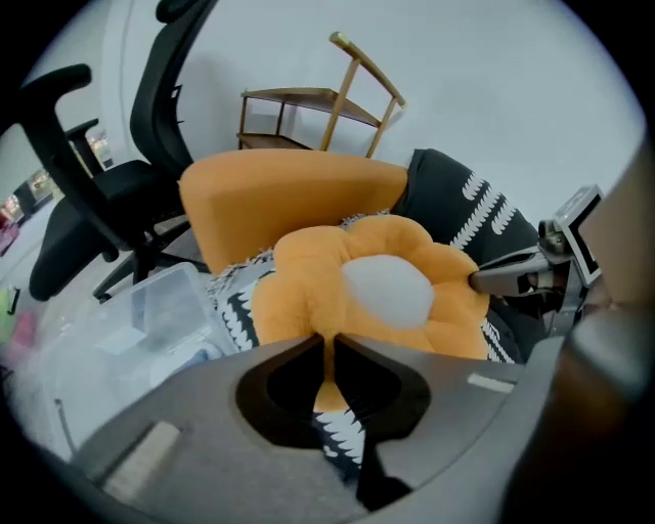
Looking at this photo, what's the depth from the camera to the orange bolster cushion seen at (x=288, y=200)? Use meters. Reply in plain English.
Measured from the camera, the orange bolster cushion seen at (x=288, y=200) is 0.209 m away.

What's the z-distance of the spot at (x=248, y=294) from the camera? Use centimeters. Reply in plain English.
Relative to the camera, the spot at (x=248, y=294) sits at a depth of 21.5 cm.

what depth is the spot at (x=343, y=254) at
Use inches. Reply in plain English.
The spot at (x=343, y=254) sits 7.6 in from the camera.

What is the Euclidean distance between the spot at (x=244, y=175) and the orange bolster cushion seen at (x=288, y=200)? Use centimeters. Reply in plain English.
The orange bolster cushion seen at (x=288, y=200) lies at a distance from the spot at (x=244, y=175) of about 7.0 cm.

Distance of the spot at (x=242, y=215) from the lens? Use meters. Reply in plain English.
The camera is separated from the spot at (x=242, y=215) by 0.176 m.

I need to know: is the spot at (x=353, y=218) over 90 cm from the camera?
no

